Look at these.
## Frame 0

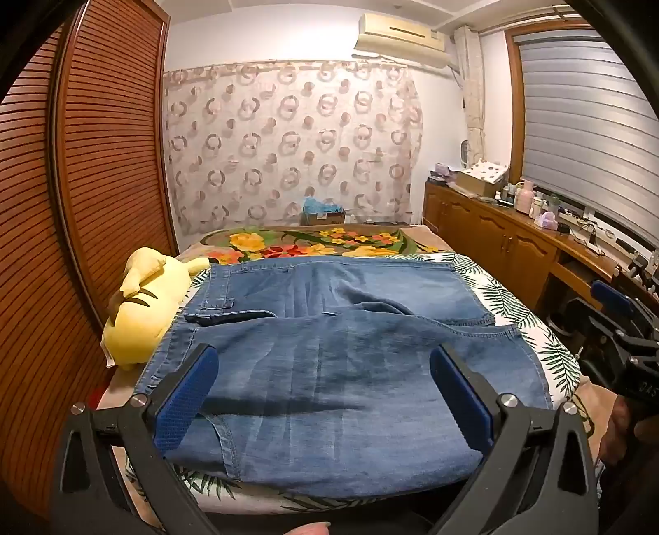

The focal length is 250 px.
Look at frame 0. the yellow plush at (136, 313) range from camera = 0.459 m
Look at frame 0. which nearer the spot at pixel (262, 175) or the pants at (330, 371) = the pants at (330, 371)
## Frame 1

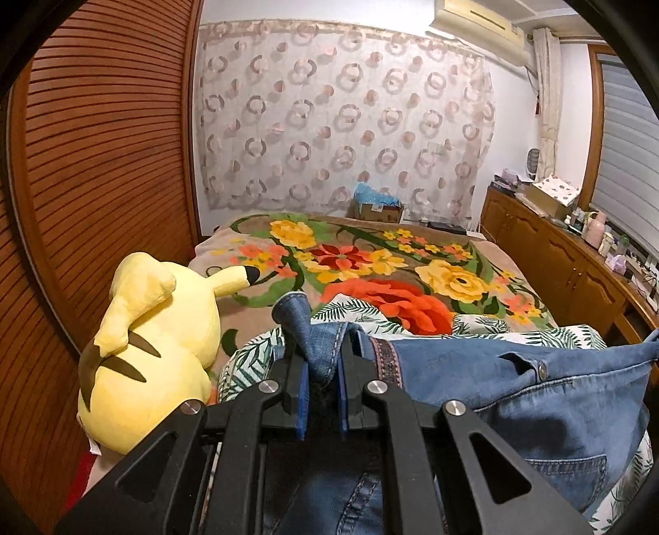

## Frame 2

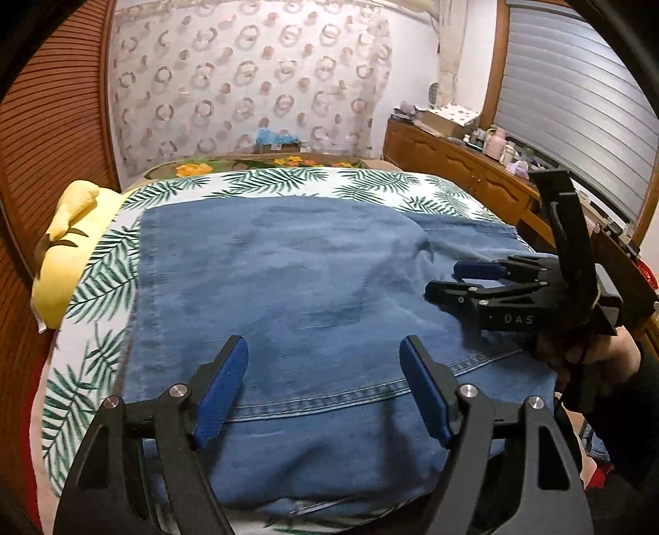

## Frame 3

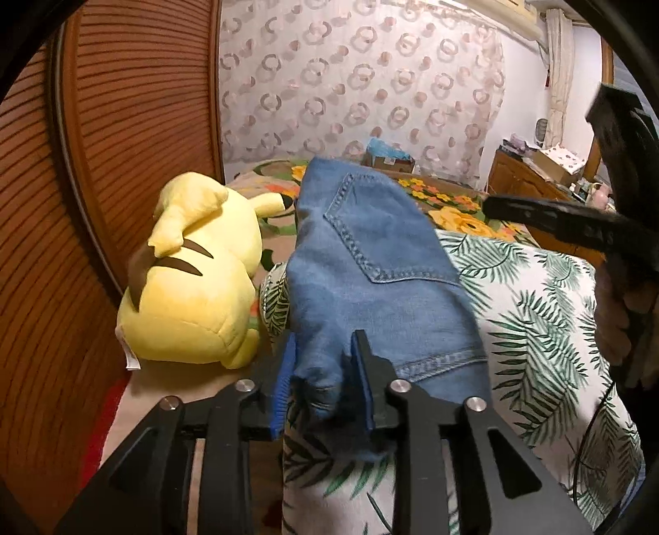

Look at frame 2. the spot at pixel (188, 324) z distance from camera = 0.145 m
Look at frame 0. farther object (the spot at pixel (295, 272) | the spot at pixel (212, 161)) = the spot at pixel (212, 161)
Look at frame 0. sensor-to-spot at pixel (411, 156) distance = 2.015 m
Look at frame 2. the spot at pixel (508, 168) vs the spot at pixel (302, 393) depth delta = 1.034 m
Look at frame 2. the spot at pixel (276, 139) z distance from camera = 1.698 m
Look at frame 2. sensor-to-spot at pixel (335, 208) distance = 0.228 m
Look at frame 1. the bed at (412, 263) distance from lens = 0.933 m
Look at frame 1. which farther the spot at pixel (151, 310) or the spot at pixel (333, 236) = the spot at pixel (333, 236)
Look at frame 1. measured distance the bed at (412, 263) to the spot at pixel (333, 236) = 0.333 m
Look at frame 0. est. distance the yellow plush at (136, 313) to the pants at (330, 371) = 0.477 m
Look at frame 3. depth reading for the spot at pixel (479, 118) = 1.445 m
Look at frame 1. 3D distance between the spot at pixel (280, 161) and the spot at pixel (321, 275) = 1.176 m
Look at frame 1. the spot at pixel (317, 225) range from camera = 1.087 m
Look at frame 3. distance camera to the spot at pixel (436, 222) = 0.869 m
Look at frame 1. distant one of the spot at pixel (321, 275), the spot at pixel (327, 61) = the spot at pixel (327, 61)
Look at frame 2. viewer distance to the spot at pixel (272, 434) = 0.099 m
